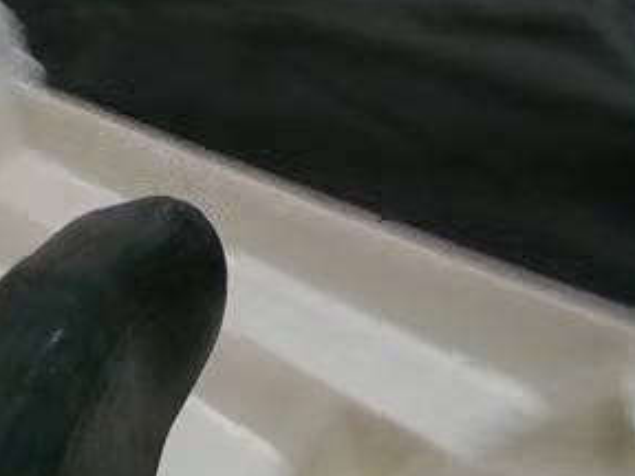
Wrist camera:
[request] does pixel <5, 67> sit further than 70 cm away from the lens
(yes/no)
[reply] no
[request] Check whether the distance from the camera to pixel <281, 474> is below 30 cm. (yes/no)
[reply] yes
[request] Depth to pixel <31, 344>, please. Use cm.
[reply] Close to 6.8 cm.
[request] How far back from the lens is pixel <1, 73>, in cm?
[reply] Close to 36.7 cm.
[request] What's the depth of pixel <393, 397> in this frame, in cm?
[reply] It's 22.8 cm away.
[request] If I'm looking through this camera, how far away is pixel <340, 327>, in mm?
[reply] Estimated at 254 mm.
